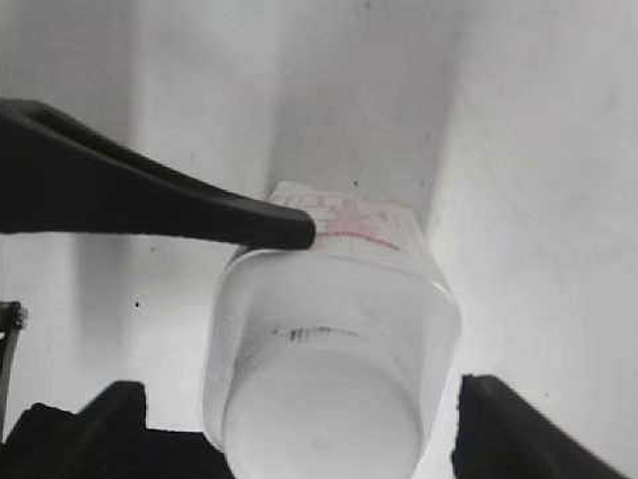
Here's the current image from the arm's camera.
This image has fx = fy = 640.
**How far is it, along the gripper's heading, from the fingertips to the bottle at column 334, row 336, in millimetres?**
11 millimetres

